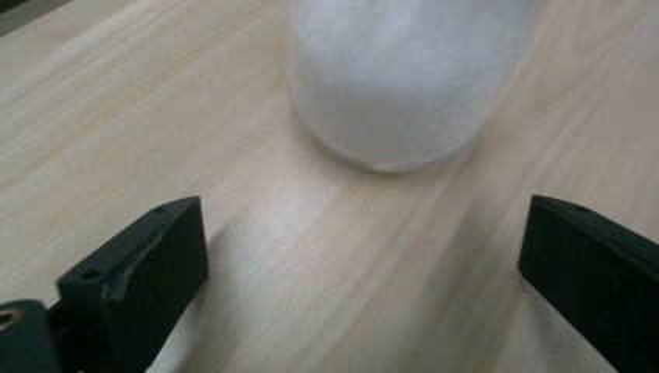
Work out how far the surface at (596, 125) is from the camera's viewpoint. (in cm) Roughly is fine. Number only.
13
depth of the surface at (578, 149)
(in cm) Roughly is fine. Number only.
13
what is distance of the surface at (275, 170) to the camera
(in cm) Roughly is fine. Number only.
12
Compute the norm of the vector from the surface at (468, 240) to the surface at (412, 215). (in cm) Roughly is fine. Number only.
2
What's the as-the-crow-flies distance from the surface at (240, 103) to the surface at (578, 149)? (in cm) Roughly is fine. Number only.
13
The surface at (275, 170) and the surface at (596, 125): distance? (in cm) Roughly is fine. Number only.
13
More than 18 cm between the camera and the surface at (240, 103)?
No.
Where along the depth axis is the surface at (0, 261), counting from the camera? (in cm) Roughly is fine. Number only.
11
